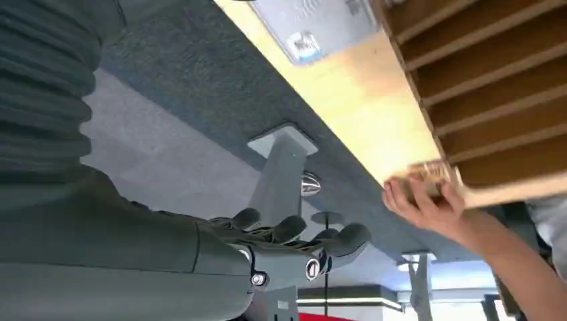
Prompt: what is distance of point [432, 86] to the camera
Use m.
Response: 0.202m

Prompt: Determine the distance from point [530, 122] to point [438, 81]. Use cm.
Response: 6.9cm

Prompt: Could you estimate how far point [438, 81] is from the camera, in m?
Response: 0.201m

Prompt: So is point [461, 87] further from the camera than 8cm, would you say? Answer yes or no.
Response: Yes

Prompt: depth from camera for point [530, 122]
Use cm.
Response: 19.9cm

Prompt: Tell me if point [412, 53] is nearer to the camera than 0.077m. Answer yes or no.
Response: No

